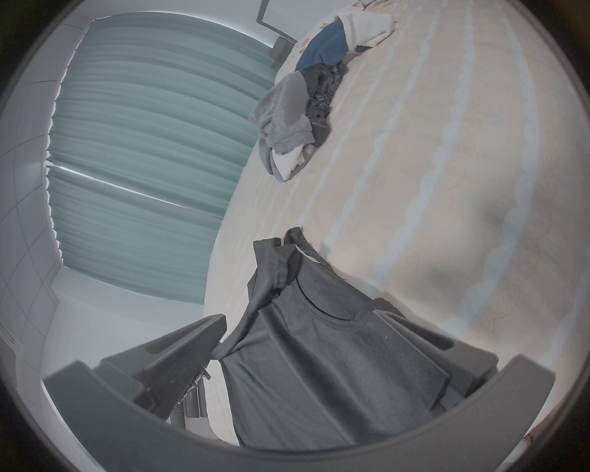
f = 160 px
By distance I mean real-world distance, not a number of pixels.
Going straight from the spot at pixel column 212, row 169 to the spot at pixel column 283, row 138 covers 136.4 centimeters.
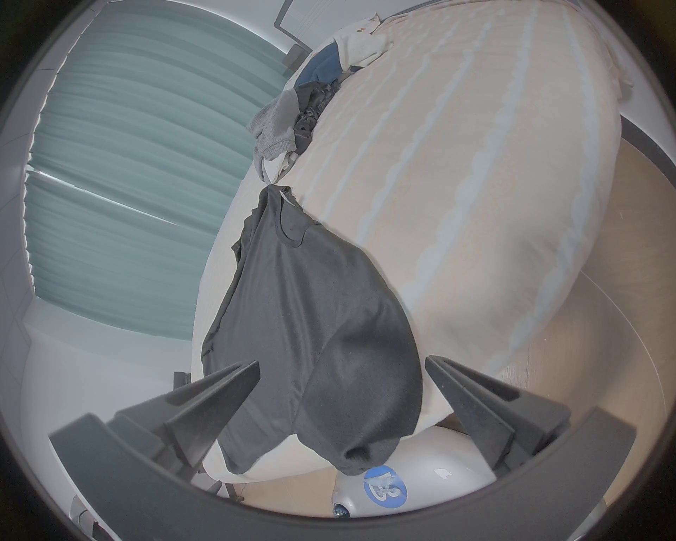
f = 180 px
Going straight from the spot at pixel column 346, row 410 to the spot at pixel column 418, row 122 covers 27.3 centimeters.
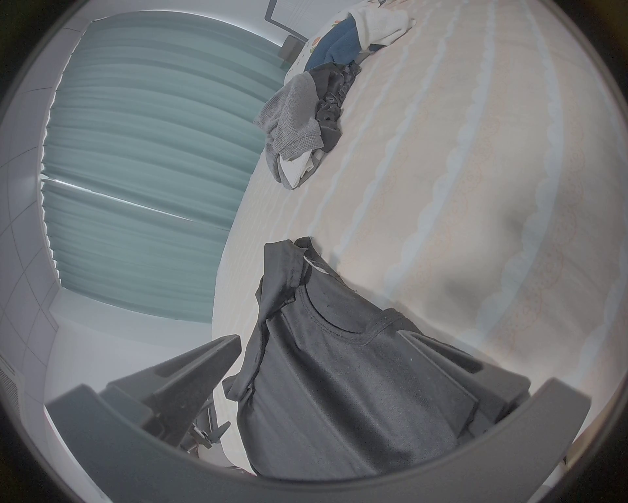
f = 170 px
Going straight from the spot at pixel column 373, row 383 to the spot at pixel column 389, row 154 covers 22.8 centimeters.
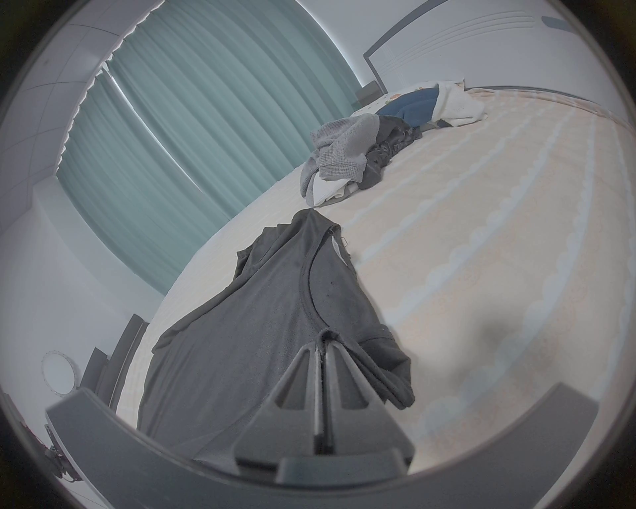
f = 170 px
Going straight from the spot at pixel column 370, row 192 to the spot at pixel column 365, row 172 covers 3.9 centimeters.
